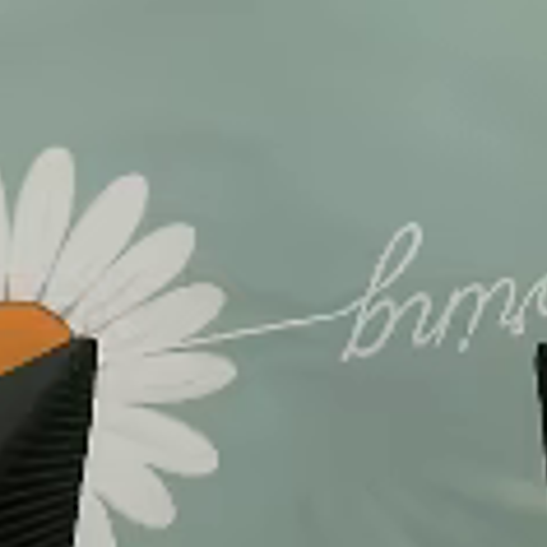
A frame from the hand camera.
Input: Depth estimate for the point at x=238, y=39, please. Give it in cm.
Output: 30.8 cm.
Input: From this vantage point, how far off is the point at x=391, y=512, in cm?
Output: 33.5 cm.
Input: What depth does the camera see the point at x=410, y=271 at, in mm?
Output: 331 mm.
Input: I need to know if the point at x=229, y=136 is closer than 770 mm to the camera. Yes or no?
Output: Yes.
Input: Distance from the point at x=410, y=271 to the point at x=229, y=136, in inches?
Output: 2.7 in.
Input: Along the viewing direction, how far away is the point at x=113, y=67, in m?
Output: 0.297 m.
